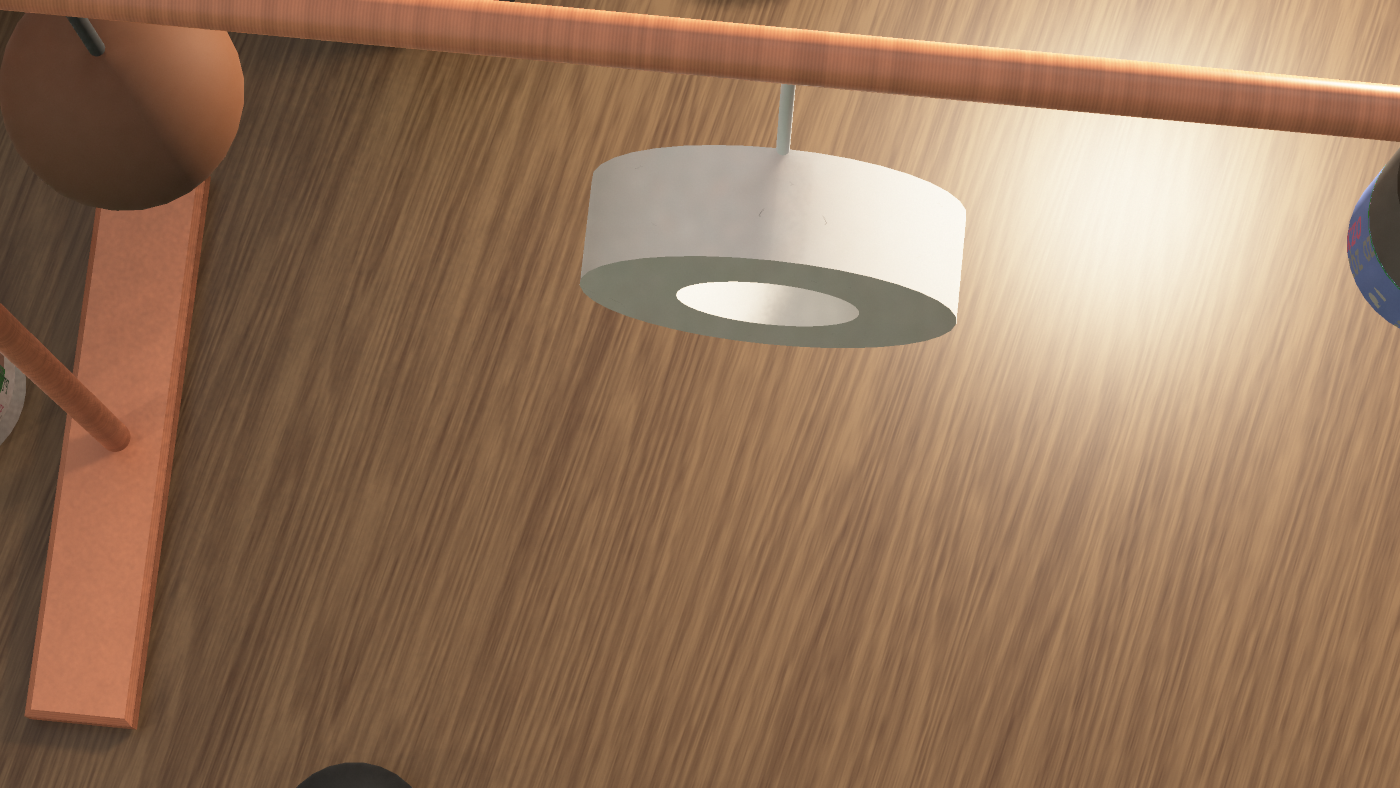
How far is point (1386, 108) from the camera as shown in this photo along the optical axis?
45.6 cm

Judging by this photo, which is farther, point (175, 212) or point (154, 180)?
point (175, 212)

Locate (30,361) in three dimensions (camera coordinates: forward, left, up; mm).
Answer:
(753, 162, 8)

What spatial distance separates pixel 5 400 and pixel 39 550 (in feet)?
0.146

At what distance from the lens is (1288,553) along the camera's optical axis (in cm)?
87.8

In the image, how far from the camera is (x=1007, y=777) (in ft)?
2.842

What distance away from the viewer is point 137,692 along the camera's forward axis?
86.3 centimetres

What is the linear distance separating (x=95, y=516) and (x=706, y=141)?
204 mm

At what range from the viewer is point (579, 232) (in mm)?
897

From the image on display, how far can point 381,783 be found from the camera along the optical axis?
832 mm

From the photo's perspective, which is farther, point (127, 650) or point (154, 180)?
point (127, 650)

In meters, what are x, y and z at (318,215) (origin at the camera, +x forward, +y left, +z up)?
(0.898, 0.110, 0.052)

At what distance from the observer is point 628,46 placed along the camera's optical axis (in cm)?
45.9

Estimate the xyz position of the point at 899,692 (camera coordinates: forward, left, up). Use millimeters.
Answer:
(871, -56, -84)

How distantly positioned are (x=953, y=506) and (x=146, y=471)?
227 mm

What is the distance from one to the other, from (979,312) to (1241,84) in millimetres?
435

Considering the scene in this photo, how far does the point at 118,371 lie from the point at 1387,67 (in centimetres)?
37.6

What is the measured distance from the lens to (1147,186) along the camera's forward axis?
0.899 metres

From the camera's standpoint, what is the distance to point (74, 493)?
2.855ft

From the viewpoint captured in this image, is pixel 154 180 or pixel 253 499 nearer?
pixel 154 180

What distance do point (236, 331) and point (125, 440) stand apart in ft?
0.156
